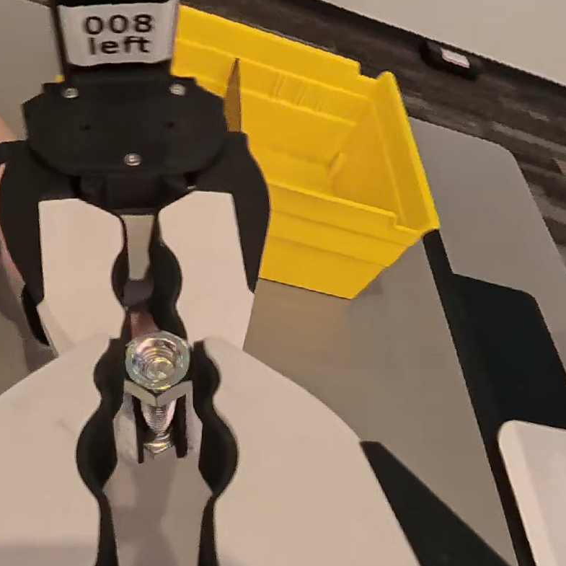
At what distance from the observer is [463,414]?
502mm

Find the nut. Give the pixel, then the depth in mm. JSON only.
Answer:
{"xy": [156, 367], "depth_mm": 135}

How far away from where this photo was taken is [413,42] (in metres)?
3.166

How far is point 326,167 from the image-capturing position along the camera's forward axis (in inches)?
26.02

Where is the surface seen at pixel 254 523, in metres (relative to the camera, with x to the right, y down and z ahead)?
(-0.005, 0.034, 0.077)

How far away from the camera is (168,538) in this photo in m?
0.321

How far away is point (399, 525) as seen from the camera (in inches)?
3.18

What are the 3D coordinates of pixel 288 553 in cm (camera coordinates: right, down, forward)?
(0.0, 3.6, 7.3)

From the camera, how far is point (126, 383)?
0.439ft

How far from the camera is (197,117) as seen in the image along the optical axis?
0.730 feet

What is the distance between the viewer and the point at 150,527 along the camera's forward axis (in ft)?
1.053

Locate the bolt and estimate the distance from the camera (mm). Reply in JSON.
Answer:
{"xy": [158, 424], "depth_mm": 152}
